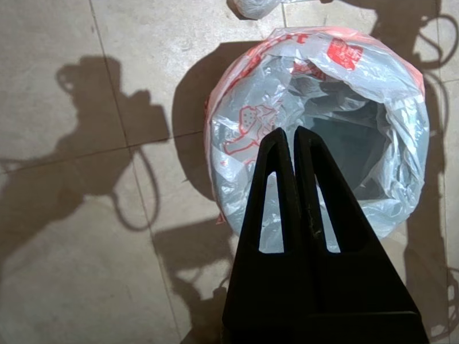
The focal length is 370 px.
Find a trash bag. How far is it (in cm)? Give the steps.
Position in the image: (345, 69)
Endpoints: (205, 127), (428, 135)
Size in the image = sqrt((428 - 205)**2 + (135 - 127)**2) = 223 px
Actual size ~ 24.7 cm
Distance from the camera = focal length * actual size / size in the image = 370 * 24.7 / 223 = 41.0 cm
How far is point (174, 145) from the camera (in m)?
0.666
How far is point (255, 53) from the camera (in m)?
0.389
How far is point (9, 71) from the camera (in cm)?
59.4
